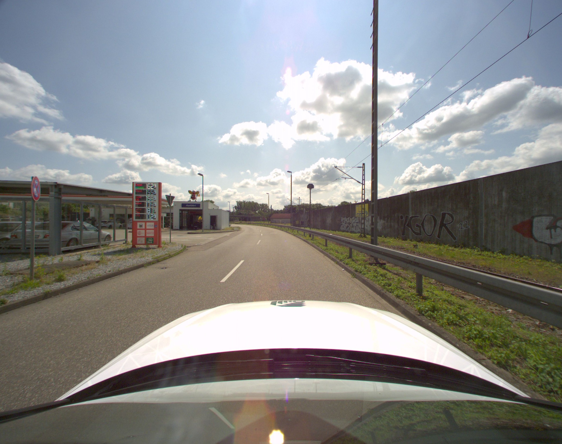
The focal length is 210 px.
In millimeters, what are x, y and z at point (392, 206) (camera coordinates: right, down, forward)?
(10360, -1311, 20230)

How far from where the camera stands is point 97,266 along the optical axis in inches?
265

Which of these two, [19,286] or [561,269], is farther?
[561,269]

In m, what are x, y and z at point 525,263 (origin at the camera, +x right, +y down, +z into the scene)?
(9.49, 1.65, 8.28)

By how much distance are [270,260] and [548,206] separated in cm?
1170

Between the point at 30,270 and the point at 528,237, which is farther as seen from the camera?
the point at 528,237

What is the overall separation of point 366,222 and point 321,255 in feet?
59.5

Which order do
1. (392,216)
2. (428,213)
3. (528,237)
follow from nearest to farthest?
(528,237), (428,213), (392,216)

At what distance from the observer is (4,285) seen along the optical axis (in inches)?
186

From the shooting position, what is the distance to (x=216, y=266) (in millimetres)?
7378

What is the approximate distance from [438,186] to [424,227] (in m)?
3.17

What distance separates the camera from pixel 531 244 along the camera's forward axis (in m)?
9.30

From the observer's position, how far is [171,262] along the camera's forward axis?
8303mm

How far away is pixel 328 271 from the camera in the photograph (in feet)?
20.7

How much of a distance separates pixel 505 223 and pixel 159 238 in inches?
703

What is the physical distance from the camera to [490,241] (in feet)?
36.4

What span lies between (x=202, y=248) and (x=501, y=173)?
643 inches

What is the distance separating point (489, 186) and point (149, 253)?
17.6 meters

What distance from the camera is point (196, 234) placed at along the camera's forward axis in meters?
25.3

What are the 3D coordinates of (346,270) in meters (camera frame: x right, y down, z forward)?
(1.89, 1.51, 6.42)

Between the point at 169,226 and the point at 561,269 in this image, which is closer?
the point at 561,269

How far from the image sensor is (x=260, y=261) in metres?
8.18

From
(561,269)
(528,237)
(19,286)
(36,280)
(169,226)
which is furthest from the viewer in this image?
(169,226)
